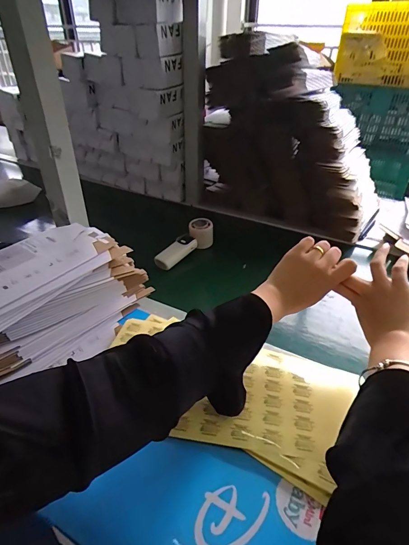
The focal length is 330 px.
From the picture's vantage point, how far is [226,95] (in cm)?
83.9

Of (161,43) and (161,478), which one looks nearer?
(161,478)

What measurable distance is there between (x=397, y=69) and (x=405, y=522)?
2734 mm

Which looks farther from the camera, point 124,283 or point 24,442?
point 124,283

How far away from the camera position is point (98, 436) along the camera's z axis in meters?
0.23

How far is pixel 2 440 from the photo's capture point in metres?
0.20

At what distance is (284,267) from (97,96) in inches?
30.82

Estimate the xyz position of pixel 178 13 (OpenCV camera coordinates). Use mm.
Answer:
(-59, -604, 770)

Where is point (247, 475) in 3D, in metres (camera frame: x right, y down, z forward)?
(0.048, 0.227, 0.370)

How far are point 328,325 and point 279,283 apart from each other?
18.4cm

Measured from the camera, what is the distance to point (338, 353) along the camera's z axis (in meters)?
0.55

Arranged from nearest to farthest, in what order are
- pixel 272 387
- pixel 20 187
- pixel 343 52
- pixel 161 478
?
pixel 161 478
pixel 272 387
pixel 20 187
pixel 343 52

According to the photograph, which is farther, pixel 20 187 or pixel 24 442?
pixel 20 187

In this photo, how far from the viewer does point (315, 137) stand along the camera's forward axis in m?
0.80

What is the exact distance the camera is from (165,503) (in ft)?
1.14

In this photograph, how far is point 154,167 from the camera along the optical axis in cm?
94.2

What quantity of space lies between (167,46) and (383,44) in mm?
2040

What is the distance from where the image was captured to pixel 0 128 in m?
1.82

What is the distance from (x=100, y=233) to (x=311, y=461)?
454 millimetres

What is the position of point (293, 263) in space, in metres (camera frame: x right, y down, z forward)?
(0.123, -0.013, 0.456)

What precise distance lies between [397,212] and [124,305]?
0.83 metres

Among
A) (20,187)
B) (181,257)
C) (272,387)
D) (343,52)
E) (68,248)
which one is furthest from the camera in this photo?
(343,52)

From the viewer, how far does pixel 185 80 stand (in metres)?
0.80
